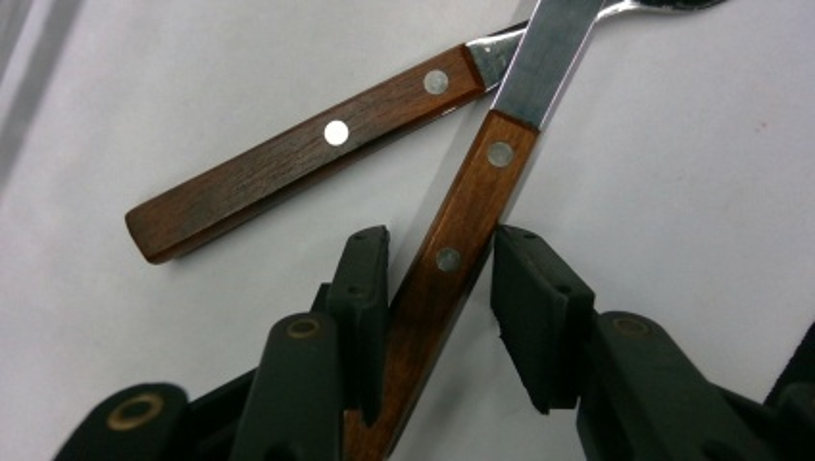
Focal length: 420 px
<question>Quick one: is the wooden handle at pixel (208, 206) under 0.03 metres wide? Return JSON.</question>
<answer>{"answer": true}</answer>
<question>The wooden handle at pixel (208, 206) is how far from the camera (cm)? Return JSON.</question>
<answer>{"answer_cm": 10.7}</answer>
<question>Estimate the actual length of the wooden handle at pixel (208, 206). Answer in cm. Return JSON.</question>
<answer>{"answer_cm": 9.6}</answer>
